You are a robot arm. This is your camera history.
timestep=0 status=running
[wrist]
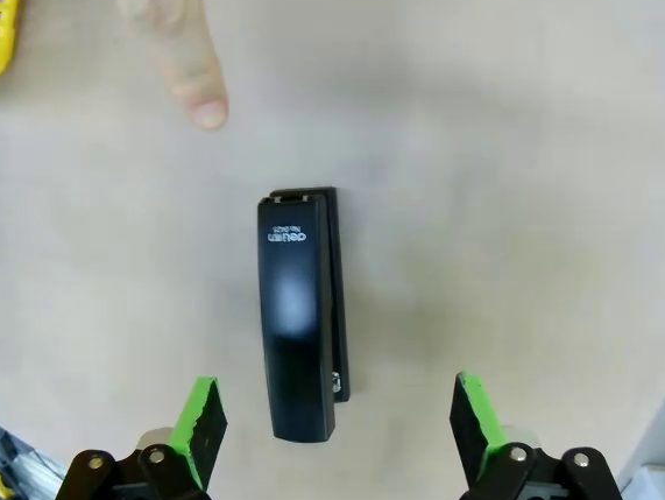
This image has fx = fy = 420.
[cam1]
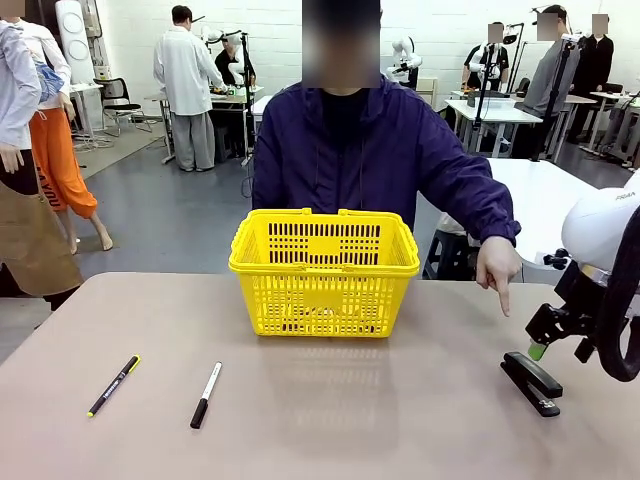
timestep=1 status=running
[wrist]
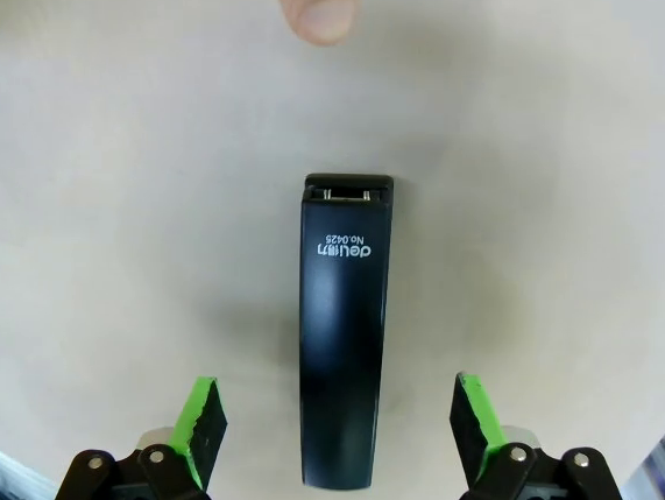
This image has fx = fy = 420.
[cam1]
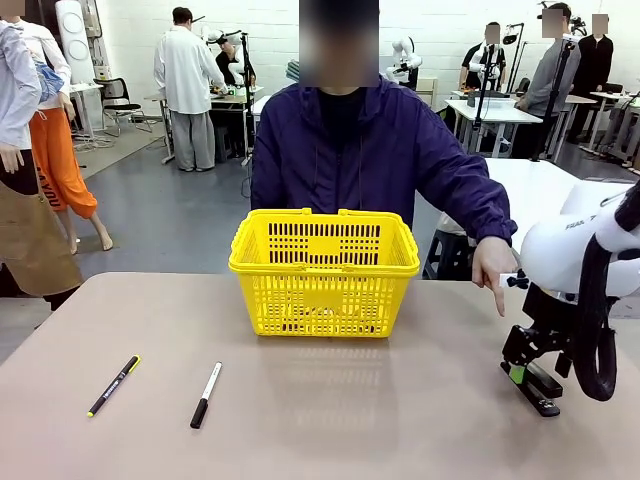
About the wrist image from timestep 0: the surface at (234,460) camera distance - 27 cm.
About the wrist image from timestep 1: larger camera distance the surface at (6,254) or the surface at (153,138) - The surface at (6,254).
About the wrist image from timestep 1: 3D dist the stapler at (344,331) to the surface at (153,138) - 11 cm.
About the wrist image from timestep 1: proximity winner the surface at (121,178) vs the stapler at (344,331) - The stapler at (344,331).
